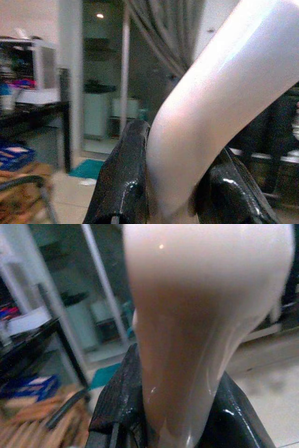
Operator: Is the broom handle seen at (196,317) less than 9 cm away from where the picture was taken?
Robot: yes
Operator: So how far is the broom handle seen at (196,317) from the point at (21,311) in cm?
Robot: 122.4 cm
Operator: Find which of the point at (21,311) and the point at (36,412) lies farther from the camera.
Robot: the point at (21,311)
Operator: Camera-to-point at (9,341) range in cm?
Robot: 96.6 cm
Operator: In the actual world, the point at (19,338) is how far from the point at (36,412) in cm?
Robot: 46.1 cm
Operator: the depth at the point at (32,406) in cm?
Robot: 78.4 cm
Operator: The point at (32,406) and the point at (9,341): distance in cm?
Robot: 39.7 cm
Operator: So how far away from us is the point at (19,338) in this picture in cm?
Robot: 100.1 cm
